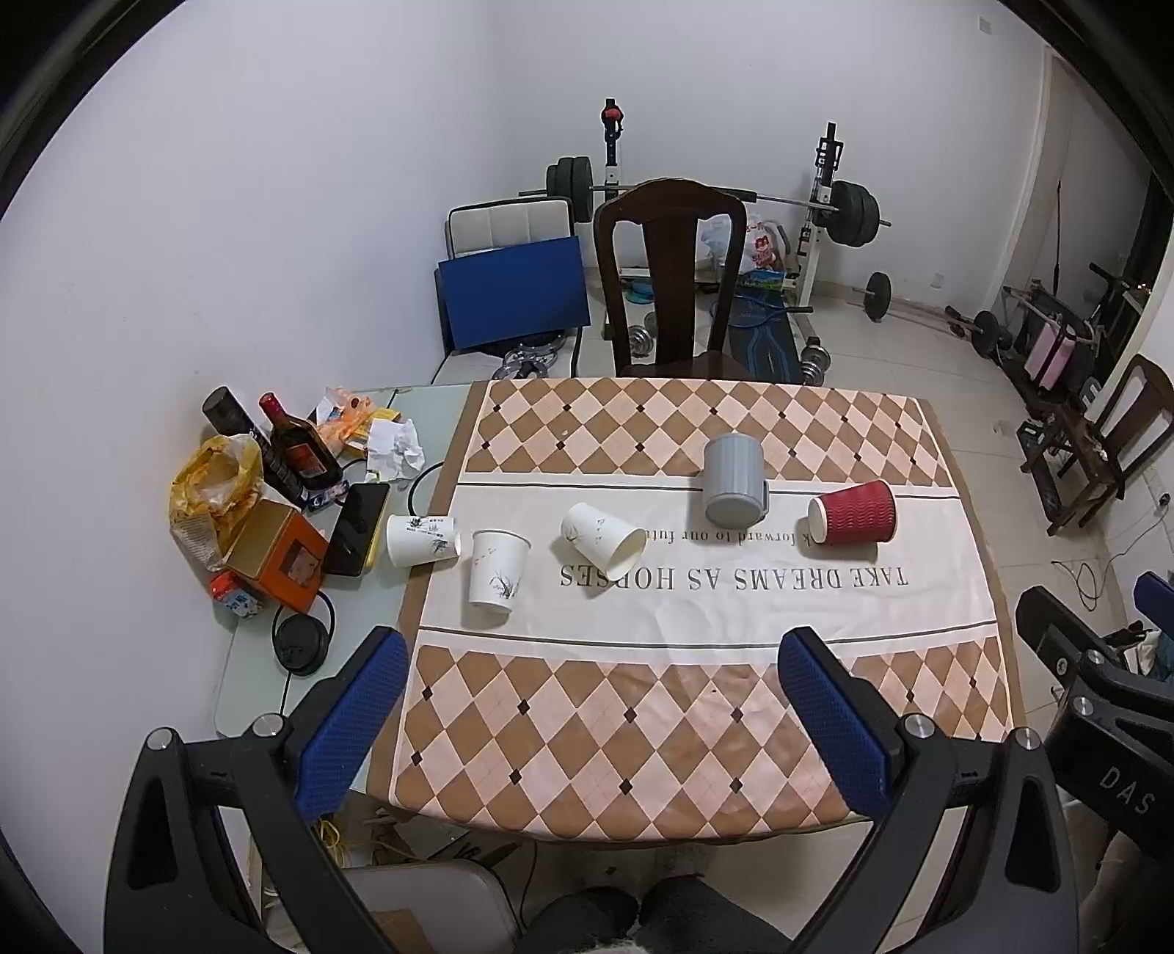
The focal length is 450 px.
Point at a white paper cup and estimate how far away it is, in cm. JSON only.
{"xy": [603, 539], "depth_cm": 55.2}
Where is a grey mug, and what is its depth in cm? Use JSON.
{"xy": [733, 478], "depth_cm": 57.5}
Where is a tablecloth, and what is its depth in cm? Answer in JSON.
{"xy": [734, 609], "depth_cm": 55.3}
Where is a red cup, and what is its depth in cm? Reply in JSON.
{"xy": [854, 513], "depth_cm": 54.1}
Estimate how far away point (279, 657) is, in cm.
52.2
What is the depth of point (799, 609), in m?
0.545
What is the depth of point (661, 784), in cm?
43.4
